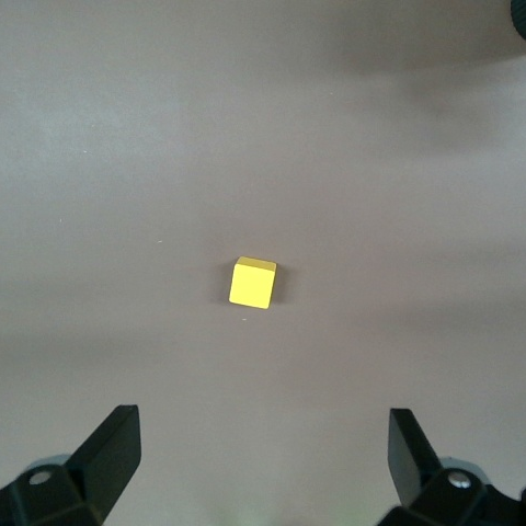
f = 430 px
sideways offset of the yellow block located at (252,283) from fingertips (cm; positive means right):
-4
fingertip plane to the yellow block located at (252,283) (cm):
36
